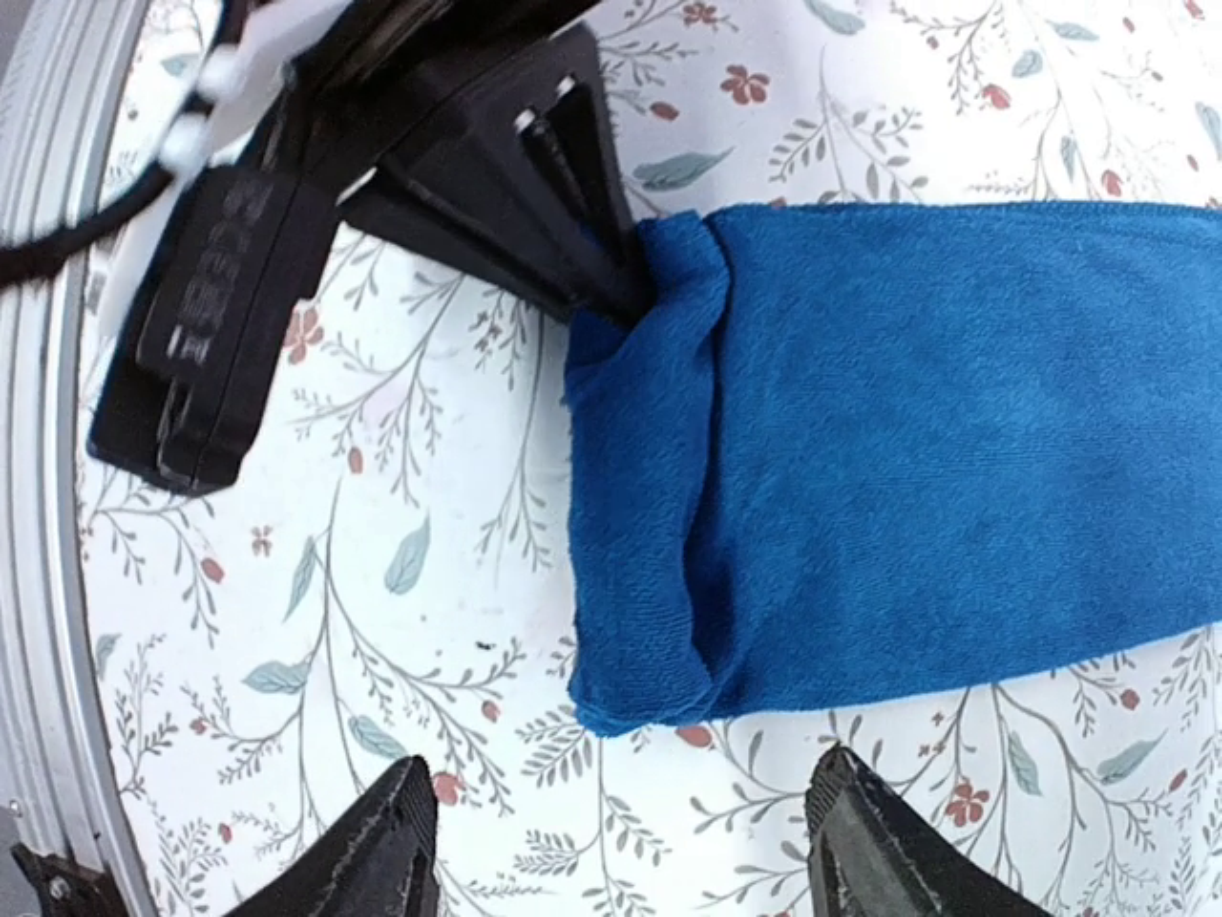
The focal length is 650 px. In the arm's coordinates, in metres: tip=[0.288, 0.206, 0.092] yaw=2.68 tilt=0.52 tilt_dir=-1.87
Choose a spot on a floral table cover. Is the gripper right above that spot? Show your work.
Floral table cover: pixel (308, 625)
Going straight down, the gripper lands at: (642, 694)
Offset right in the image ~ -0.109 m
Offset up in the image ~ 0.006 m
Image right, in the arm's axes = (cos(yaw), sin(yaw)) = (cos(2.68), sin(2.68)) = (-0.895, 0.445)
Image up, in the arm's axes = (-sin(yaw), cos(yaw)) = (-0.445, -0.895)
Move = offset right * image right + offset up * image up = -0.109 * (-0.895, 0.445) + 0.006 * (-0.445, -0.895) = (0.095, -0.054) m
Goal = tip + move = (0.288, 0.206) + (0.095, -0.054) = (0.383, 0.152) m
Length of the move = sqrt(0.095**2 + (-0.054)**2) = 0.109 m
Lined up (within 0.02 m)? 0.109 >= 0.02, so no
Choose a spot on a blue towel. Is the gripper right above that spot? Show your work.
Blue towel: pixel (898, 453)
Going straight down, the gripper lands at: (642, 694)
Offset right in the image ~ 0.071 m
Offset up in the image ~ 0.055 m
Image right, in the arm's axes = (cos(yaw), sin(yaw)) = (cos(2.68), sin(2.68)) = (-0.895, 0.445)
Image up, in the arm's axes = (-sin(yaw), cos(yaw)) = (-0.445, -0.895)
Move = offset right * image right + offset up * image up = 0.071 * (-0.895, 0.445) + 0.055 * (-0.445, -0.895) = (-0.088, -0.018) m
Goal = tip + move = (0.288, 0.206) + (-0.088, -0.018) = (0.200, 0.188) m
Length of the move = sqrt((-0.088)**2 + (-0.018)**2) = 0.090 m
Lined up (within 0.02 m)? 0.090 >= 0.02, so no
